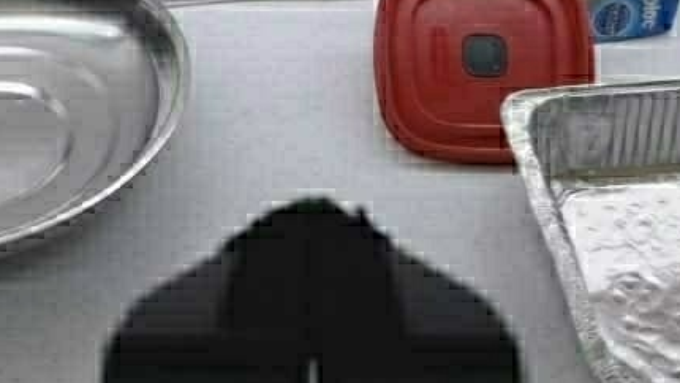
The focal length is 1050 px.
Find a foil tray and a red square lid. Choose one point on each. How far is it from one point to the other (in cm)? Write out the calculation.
Foil tray: pixel (679, 193), depth ≈ 63.3 cm
Red square lid: pixel (475, 29), depth ≈ 66.7 cm
Offset across the image ≈ 15.7 cm
Depth offset = 66.7 - 63.3 = 3.4 cm
Total distance = √(offset across the image² + depth offset²) = √(15.7² + 3.4²) = 16.1 cm
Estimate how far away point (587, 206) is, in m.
0.624
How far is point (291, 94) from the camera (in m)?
0.685
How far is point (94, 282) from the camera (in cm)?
57.0
